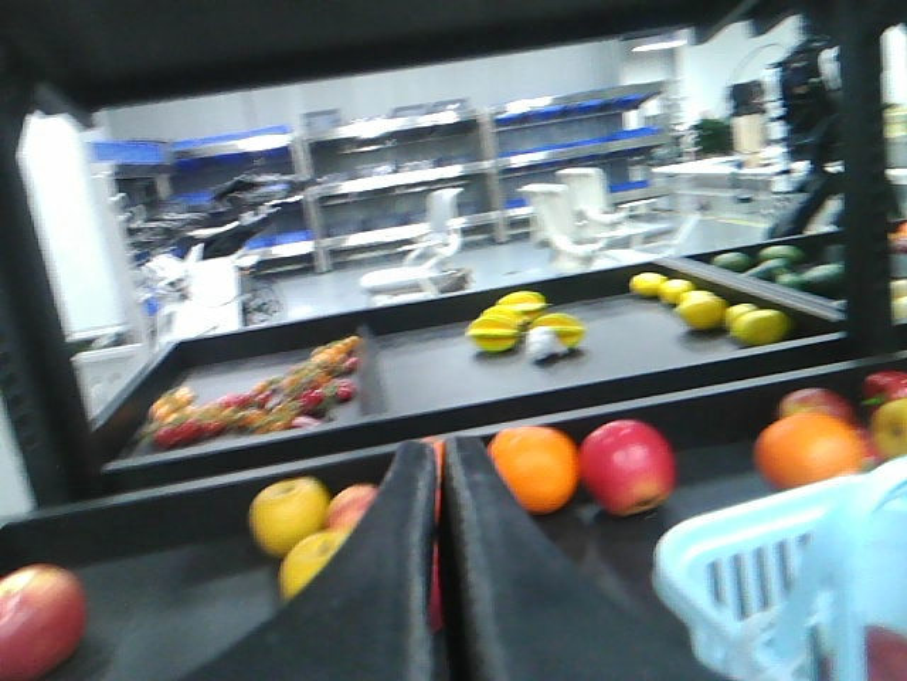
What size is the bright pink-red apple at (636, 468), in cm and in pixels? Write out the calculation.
Physical size ≈ 9.4 cm
Edges: (580, 468), (675, 468)
Size in pixels = 675 − 580 = 95 px
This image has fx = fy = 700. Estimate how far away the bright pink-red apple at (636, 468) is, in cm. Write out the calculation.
Distance from the camera = focal length × physical size ÷ size in pixels = 700 × 9.4 ÷ 95 = 69.3 cm
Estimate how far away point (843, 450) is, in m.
0.68
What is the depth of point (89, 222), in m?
1.41
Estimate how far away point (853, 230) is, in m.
0.89
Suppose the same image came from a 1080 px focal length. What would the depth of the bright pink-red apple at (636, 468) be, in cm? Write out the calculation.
Distance from the camera = focal length × physical size ÷ size in pixels = 1080 × 9.4 ÷ 95 = 106.9 cm
